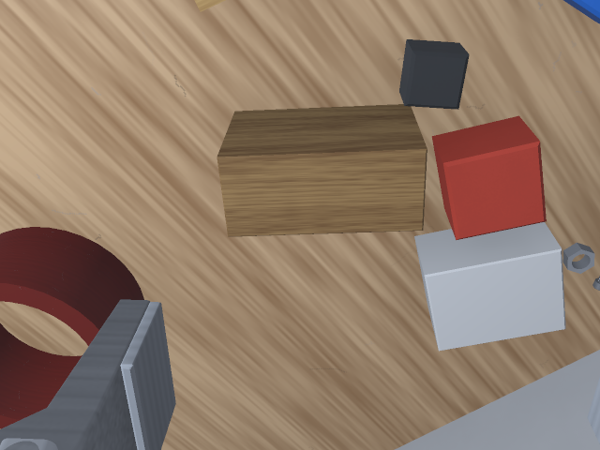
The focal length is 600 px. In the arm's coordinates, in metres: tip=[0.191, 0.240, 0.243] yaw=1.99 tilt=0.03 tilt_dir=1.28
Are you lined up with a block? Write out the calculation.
Block: pixel (323, 171)
Spot straight below the gripper: (348, 78)
Gap right in the picture: about -0.010 m
Gap up in the picture: about -0.020 m
Picture right, in the arm's axes = (cos(yaw), sin(yaw)) = (cos(1.99), sin(1.99)) = (-0.407, 0.913)
Picture up, in the arm's axes = (-sin(yaw), cos(yaw)) = (-0.913, -0.407)
Move = gap right * picture right + gap up * picture up = -0.010 * (-0.407, 0.913) + (-0.020) * (-0.913, -0.407) = (0.022, -0.001) m
New position = tip + move = (0.191, 0.240) + (0.022, -0.001) = (0.213, 0.239) m
Length of the move = sqrt(0.022^2 + (-0.001)^2) = 0.022 m
Lined up (within 0.02 m)? 0.022 >= 0.02, so no
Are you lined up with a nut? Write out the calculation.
Nut: pixel (580, 263)
Spot straight below the gripper: (348, 78)
Gap right in the picture: about 0.121 m
Gap up in the picture: about -0.092 m
Picture right, in the arm's axes = (cos(yaw), sin(yaw)) = (cos(1.99), sin(1.99)) = (-0.407, 0.913)
Picture up, in the arm's axes = (-sin(yaw), cos(yaw)) = (-0.913, -0.407)
Move = gap right * picture right + gap up * picture up = 0.121 * (-0.407, 0.913) + (-0.092) * (-0.913, -0.407) = (0.035, 0.148) m
New position = tip + move = (0.191, 0.240) + (0.035, 0.148) = (0.226, 0.388) m
Length of the move = sqrt(0.035^2 + 0.148^2) = 0.152 m
Lined up (within 0.02 m)? 0.152 >= 0.02, so no
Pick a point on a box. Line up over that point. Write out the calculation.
Box: pixel (492, 285)
Spot straight below the gripper: (348, 78)
Gap right in the picture: about 0.067 m
Gap up in the picture: about -0.083 m
Picture right, in the arm's axes = (cos(yaw), sin(yaw)) = (cos(1.99), sin(1.99)) = (-0.407, 0.913)
Picture up, in the arm's axes = (-sin(yaw), cos(yaw)) = (-0.913, -0.407)
Move = gap right * picture right + gap up * picture up = 0.067 * (-0.407, 0.913) + (-0.083) * (-0.913, -0.407) = (0.049, 0.095) m
New position = tip + move = (0.191, 0.240) + (0.049, 0.095) = (0.240, 0.335) m
Length of the move = sqrt(0.049^2 + 0.095^2) = 0.107 m
Lined up before the move (within 0.02 m)? 0.107 >= 0.02, so no
